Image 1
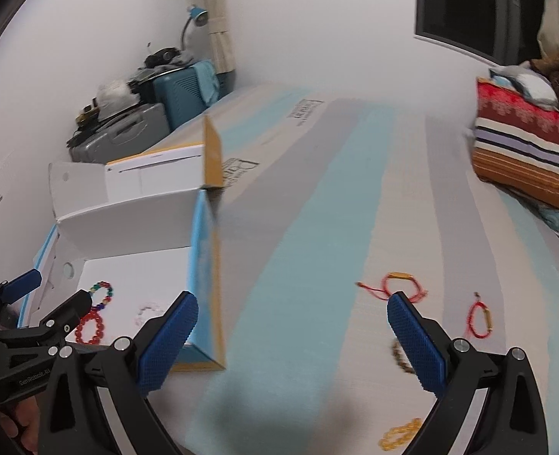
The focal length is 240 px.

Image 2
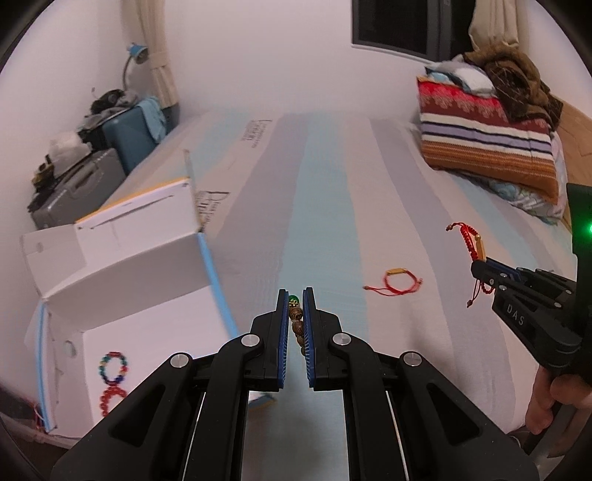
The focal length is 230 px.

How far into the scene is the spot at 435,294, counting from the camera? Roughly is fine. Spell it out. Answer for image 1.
three hundred ten millimetres
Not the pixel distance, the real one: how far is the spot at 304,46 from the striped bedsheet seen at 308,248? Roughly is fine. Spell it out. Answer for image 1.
one thousand eighty-eight millimetres
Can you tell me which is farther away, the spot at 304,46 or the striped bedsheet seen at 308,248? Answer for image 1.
the spot at 304,46
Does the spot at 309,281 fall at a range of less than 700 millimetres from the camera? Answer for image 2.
yes
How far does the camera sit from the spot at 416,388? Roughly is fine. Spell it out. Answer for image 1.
two hundred fourteen millimetres
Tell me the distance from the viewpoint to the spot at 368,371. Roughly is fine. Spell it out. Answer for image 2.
sixty millimetres
